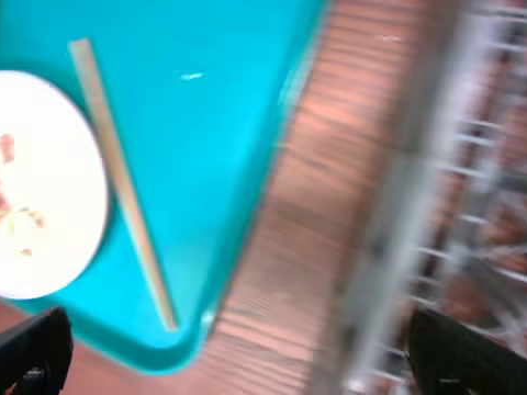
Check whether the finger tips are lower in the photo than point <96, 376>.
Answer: Nope
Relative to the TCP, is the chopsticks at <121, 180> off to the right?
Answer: Nope
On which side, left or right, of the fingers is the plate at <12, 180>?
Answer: Left
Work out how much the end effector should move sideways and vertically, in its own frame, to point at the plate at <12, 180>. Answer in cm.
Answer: Left by 18.9 centimetres / down by 3.9 centimetres
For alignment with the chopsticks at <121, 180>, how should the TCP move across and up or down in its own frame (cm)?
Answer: Left by 9.4 centimetres / down by 3.4 centimetres
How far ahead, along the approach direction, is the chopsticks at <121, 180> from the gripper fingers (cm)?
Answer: 18.7 centimetres
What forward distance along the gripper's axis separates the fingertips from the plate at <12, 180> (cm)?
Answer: 19.9 centimetres
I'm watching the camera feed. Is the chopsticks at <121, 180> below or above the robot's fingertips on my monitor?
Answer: Above
